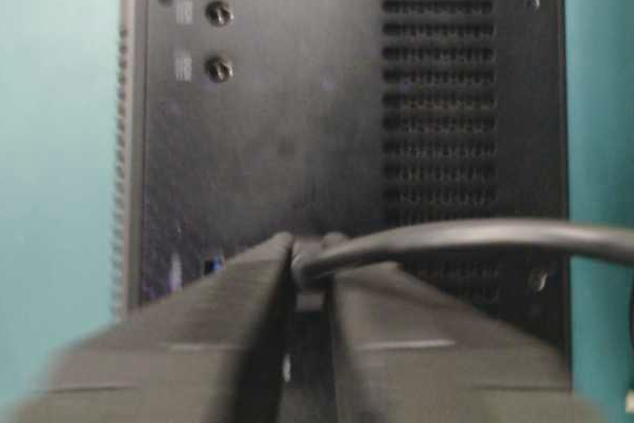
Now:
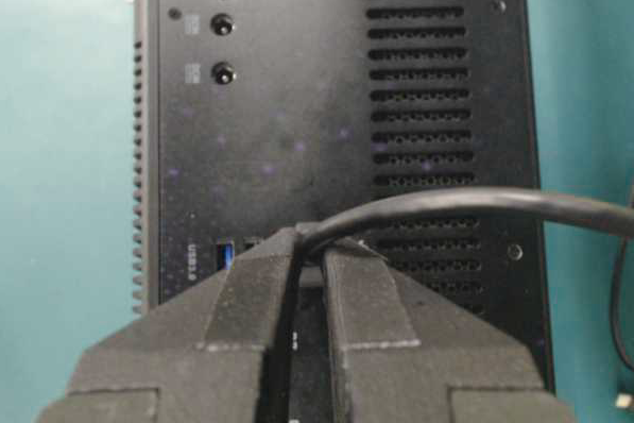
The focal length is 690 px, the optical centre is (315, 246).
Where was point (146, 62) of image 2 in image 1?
[131, 53]
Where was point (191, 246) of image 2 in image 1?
[176, 263]
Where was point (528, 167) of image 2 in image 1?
[556, 185]
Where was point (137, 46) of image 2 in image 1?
[122, 34]
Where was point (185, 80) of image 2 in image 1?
[175, 75]
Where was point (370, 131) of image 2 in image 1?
[380, 140]
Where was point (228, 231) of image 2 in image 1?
[218, 246]
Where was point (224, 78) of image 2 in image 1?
[219, 74]
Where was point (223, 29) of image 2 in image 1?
[220, 18]
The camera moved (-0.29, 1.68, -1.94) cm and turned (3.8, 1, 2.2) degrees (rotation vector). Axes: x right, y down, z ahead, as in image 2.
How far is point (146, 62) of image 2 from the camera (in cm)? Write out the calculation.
In image 1: (131, 53)
Lens distortion: small
With the camera's turn undone = (131, 53) rotated by (-3.8, -1, -2.2) degrees = (115, 108)
Shift in y = 108 − 62 = 46 px
Pixels from centre = 108 − 246 = -138 px
Depth = (focal length × move down − pixels from centre × move ahead) / shift = (690 × 1.68 − (-138) × (-1.94)) / 46 = (1159.2 − 267.72) / 46 = 891.48 / 46 = 19.4 cm
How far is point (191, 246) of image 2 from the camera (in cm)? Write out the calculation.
In image 1: (176, 263)
Lens distortion: small
With the camera's turn undone = (176, 263) rotated by (-3.8, -1, -2.2) degrees = (164, 315)
Shift in y = 315 − 246 = 69 px
Pixels from centre = 315 − 246 = 69 px
Depth = (focal length × move down − pixels from centre × move ahead) / shift = (690 × 1.68 − 69 × (-1.94)) / 69 = (1159.2 − (-133.86)) / 69 = 1293.06 / 69 = 18.7 cm
